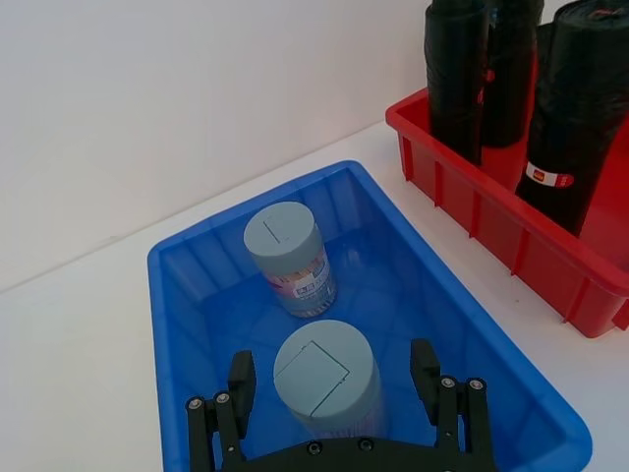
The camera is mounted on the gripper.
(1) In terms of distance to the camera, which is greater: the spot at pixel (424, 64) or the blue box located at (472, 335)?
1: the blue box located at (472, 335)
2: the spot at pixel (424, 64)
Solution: 2
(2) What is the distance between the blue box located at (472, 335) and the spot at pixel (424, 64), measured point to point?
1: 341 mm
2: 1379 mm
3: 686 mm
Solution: 1
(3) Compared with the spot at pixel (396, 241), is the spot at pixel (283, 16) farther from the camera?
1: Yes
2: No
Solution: 1
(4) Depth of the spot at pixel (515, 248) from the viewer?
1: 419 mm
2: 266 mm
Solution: 2
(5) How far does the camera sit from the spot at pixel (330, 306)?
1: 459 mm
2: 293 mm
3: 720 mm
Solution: 2
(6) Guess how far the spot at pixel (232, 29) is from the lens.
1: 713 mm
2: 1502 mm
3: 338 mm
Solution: 3
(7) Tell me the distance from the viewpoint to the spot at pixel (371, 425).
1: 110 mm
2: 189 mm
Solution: 2
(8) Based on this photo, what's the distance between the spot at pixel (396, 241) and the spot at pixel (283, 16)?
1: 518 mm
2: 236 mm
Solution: 2
